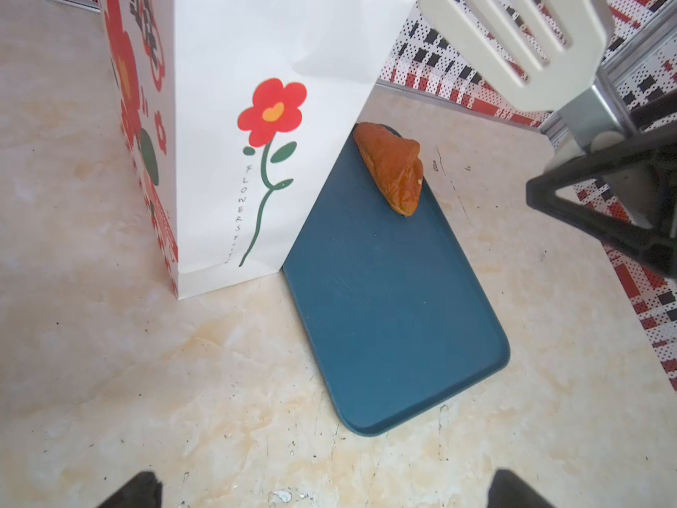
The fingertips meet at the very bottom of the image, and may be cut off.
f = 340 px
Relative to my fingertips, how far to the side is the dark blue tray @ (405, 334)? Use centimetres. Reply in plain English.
10.1 centimeters to the right to line up with the dark blue tray.
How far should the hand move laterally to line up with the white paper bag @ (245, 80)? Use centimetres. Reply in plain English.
3.5 centimeters to the left to line up with the white paper bag.
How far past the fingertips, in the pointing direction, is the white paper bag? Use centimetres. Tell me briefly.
Still 12.2 centimeters.
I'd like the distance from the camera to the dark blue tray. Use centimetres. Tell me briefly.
About 40.6 centimeters.
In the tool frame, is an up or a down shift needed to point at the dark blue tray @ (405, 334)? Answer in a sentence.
In the tool frame, pointing straight at the dark blue tray @ (405, 334) requires the gripper to move down.
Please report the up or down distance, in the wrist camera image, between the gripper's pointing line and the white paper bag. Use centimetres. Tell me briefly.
10.1 centimeters up.
